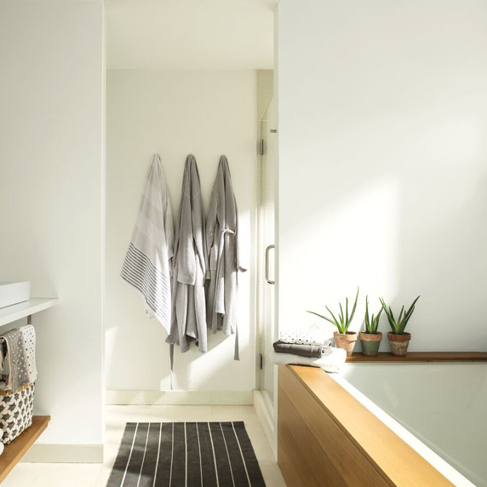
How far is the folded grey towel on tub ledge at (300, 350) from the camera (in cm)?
213.7
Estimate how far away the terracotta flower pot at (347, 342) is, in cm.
231.6
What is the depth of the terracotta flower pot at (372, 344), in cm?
234.0
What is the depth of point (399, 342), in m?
2.334
